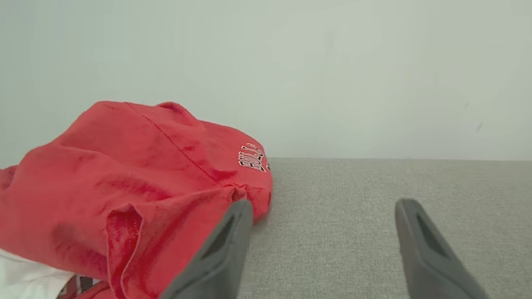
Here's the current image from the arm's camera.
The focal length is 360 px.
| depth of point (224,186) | 30 centimeters. |
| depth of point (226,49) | 62 centimeters. |
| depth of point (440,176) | 39 centimeters. |
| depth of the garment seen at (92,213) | 22 centimeters. |
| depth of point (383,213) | 32 centimeters. |
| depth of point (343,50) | 59 centimeters. |
